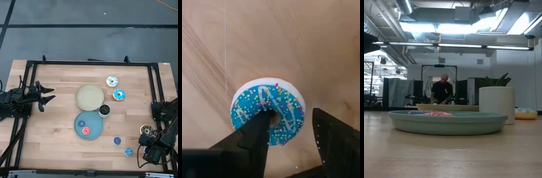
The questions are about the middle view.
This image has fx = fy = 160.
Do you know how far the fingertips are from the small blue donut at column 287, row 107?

0.018 m.

